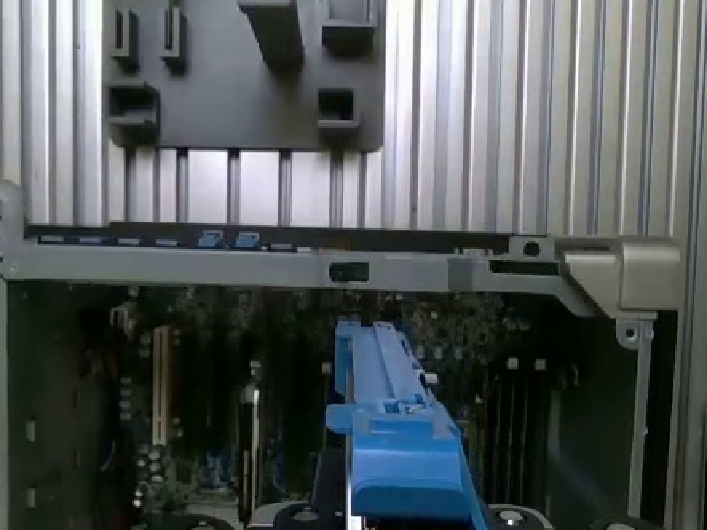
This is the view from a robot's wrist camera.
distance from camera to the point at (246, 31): 19 in
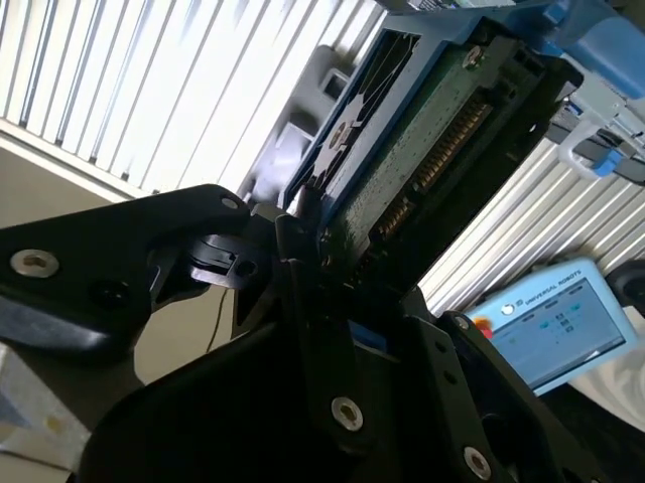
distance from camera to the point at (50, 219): 3 in
